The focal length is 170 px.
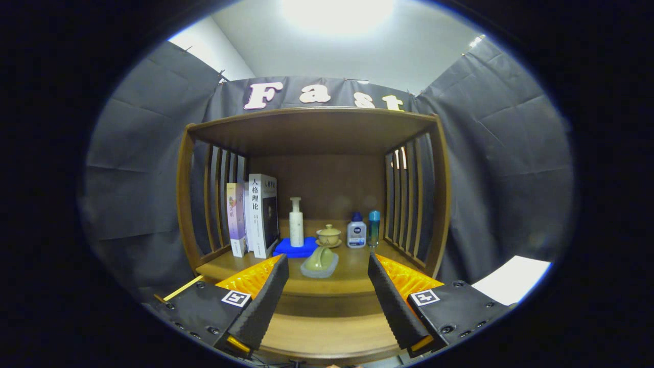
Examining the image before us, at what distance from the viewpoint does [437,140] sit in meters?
0.263

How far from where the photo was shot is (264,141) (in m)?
0.413

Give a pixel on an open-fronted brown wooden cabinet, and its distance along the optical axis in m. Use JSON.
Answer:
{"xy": [314, 128], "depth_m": 0.342}

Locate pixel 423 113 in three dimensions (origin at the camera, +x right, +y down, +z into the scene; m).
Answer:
(0.859, -0.826, 1.217)

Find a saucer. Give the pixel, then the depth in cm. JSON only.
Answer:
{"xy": [337, 244], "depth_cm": 51.6}

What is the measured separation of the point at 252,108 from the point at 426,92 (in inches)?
60.91

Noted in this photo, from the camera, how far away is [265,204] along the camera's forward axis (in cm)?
43.9

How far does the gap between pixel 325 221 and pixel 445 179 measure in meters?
0.439

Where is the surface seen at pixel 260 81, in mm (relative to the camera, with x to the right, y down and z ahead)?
(-620, -1108, 1070)

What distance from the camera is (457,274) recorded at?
671 mm

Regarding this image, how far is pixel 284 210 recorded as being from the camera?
1.929 ft

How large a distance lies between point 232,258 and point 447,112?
61.84 inches

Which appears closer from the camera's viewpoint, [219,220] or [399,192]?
[219,220]

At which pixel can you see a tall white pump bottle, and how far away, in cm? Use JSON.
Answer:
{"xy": [296, 223], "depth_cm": 49.0}

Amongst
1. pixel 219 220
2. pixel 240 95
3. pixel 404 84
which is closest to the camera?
pixel 219 220

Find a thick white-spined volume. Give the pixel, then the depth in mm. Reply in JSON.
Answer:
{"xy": [262, 214], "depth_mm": 415}

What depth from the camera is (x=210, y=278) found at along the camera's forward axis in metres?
0.241

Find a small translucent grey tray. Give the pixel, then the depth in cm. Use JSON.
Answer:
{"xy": [320, 273], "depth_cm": 31.6}

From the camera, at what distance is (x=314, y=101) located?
1.118 metres

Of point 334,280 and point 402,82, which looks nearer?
point 334,280

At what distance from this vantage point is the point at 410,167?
1.301ft

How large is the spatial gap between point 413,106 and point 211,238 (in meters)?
1.840

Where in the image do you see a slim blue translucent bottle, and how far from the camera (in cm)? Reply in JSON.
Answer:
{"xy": [373, 228], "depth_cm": 50.9}
